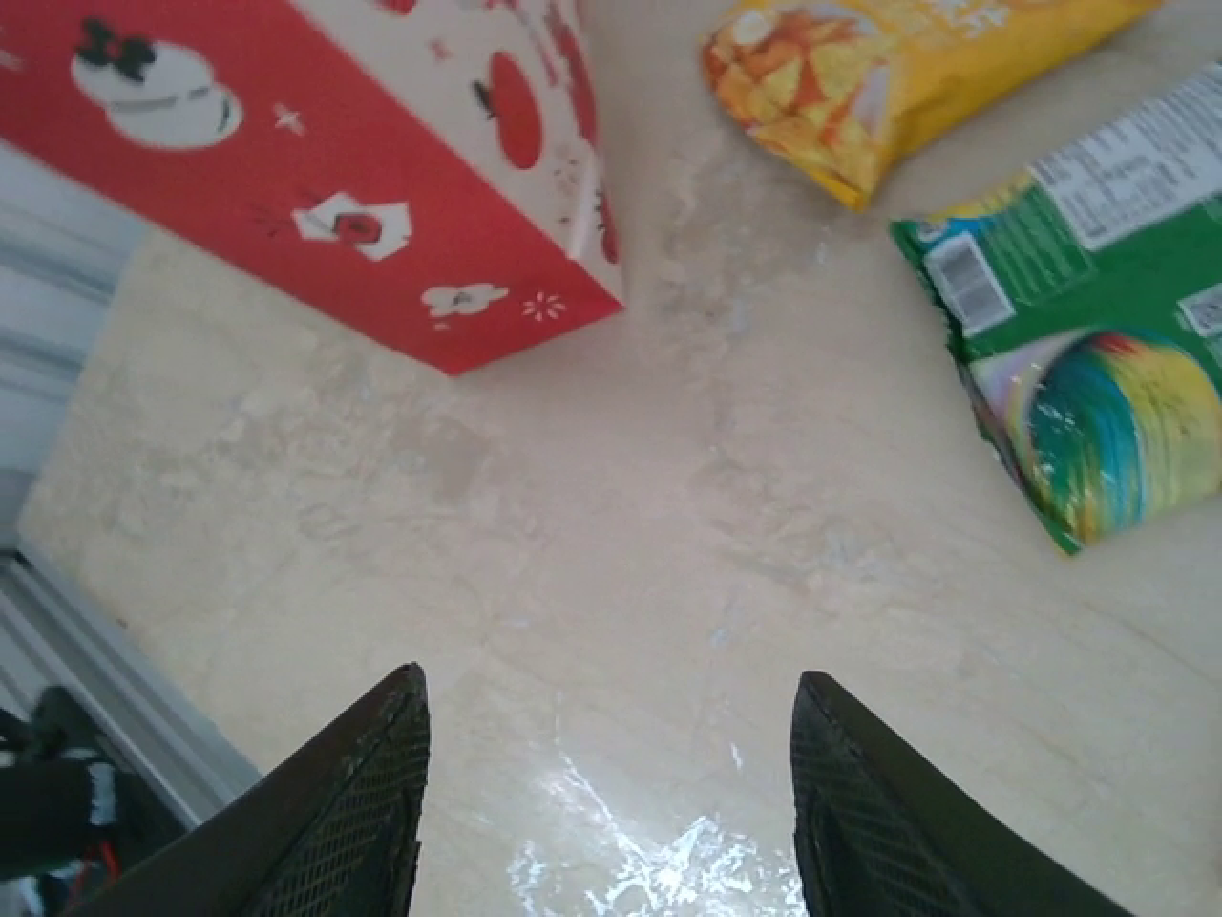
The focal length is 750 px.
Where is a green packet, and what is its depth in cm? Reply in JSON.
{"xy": [1075, 281], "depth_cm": 23.6}
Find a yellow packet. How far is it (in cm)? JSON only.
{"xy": [846, 85], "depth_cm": 29.0}
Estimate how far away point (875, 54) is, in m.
0.288
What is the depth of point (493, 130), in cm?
25.6
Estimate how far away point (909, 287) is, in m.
0.289
